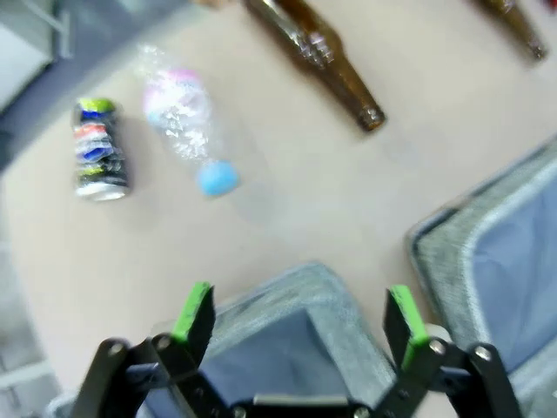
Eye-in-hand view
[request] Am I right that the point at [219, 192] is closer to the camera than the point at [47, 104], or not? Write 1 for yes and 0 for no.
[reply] 1
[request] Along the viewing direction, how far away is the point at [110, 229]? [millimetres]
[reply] 315 millimeters
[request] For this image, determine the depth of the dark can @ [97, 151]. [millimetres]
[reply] 283 millimeters
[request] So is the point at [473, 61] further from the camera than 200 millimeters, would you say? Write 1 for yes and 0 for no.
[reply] 1
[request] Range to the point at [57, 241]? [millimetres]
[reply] 327 millimeters
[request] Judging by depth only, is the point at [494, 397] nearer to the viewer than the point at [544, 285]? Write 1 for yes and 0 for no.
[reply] 1
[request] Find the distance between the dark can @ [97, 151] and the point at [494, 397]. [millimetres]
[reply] 350 millimeters
